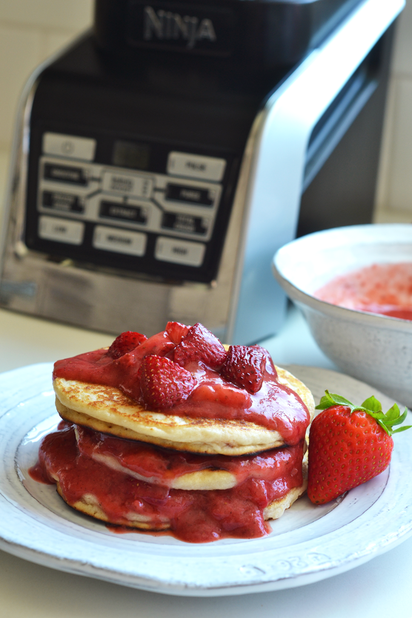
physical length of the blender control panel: 11 centimetres
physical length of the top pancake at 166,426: 11 centimetres
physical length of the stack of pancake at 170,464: 11 centimetres
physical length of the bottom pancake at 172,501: 11 centimetres
